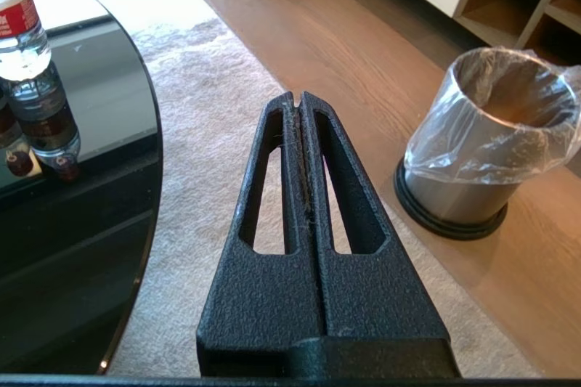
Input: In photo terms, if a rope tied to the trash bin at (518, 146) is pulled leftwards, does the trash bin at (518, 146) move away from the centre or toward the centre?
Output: Toward the centre
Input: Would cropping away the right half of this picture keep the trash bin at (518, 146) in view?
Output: No
